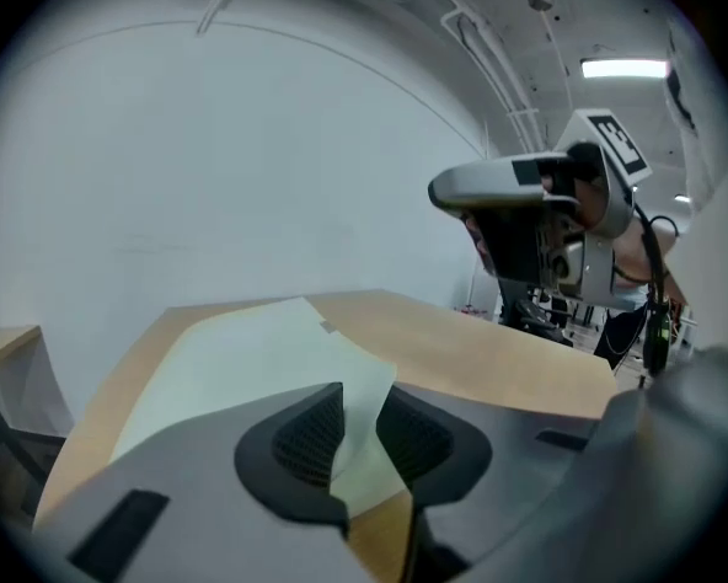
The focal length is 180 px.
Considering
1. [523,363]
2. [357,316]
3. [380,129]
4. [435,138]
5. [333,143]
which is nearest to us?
[523,363]

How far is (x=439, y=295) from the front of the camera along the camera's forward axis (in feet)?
5.011

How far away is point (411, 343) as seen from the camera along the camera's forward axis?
440 millimetres

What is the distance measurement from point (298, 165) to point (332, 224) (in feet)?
1.007

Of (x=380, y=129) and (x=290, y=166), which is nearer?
(x=290, y=166)

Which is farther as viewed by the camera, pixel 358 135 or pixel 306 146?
pixel 358 135

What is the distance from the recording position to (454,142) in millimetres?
1264

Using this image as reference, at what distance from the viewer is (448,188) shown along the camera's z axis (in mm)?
113

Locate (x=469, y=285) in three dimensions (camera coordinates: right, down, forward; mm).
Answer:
(1120, -60, 1835)

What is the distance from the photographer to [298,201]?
0.728 meters

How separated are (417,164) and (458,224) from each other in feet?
2.209

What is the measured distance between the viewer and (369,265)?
3.365 feet

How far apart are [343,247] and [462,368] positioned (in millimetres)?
749

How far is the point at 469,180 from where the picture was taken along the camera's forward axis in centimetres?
10.4

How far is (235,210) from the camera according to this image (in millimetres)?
594

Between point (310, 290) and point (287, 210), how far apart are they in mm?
373

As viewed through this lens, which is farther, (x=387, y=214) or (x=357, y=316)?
(x=387, y=214)

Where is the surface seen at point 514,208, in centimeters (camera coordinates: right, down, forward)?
(10.5, -5.8, 10.3)

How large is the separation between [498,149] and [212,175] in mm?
3107

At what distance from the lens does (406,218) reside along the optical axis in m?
1.113

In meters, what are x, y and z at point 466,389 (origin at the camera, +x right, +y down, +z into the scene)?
(0.174, 0.166, 0.272)

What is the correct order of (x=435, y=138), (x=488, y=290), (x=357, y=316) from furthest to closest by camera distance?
1. (x=488, y=290)
2. (x=435, y=138)
3. (x=357, y=316)

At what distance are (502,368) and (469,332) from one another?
0.633 ft
